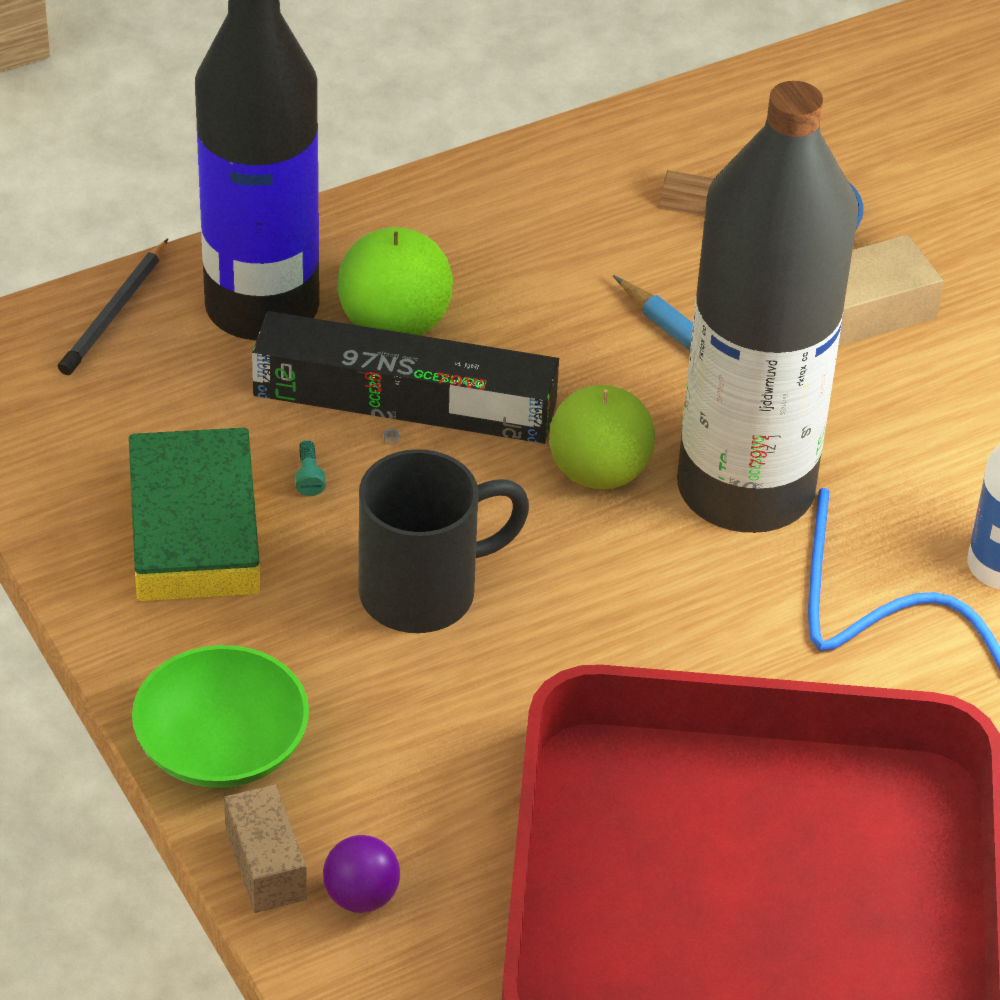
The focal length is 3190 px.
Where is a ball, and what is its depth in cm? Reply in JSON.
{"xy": [361, 873], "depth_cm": 174.4}
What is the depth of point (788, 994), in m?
1.741
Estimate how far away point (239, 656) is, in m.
1.867
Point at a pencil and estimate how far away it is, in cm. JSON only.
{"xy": [110, 310], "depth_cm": 208.7}
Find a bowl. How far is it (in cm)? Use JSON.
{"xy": [220, 715], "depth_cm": 186.2}
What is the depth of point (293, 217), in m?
2.020
